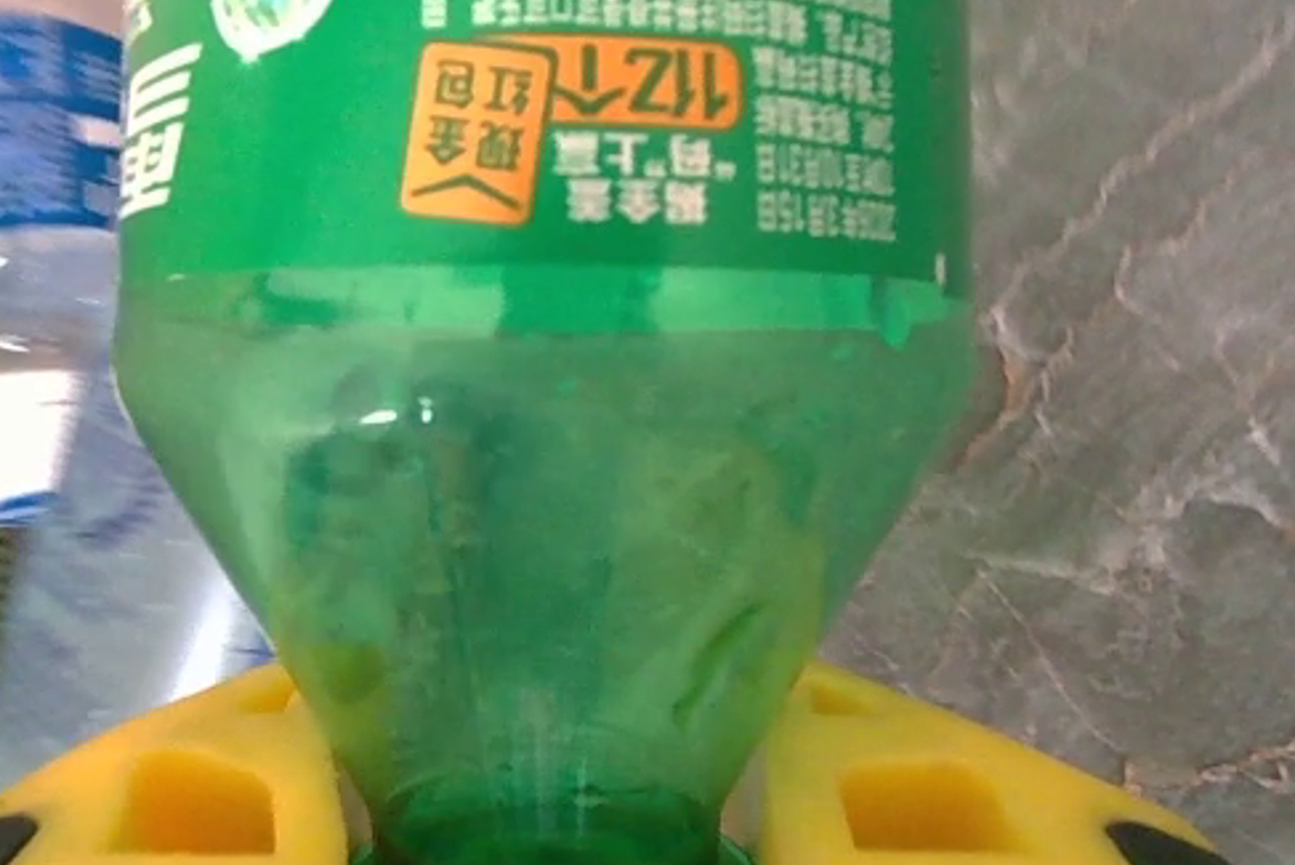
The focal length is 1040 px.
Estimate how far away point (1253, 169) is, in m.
0.125
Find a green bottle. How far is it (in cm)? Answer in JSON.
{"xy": [543, 219], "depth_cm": 6.0}
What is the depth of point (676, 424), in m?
0.062
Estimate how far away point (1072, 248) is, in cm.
13.5
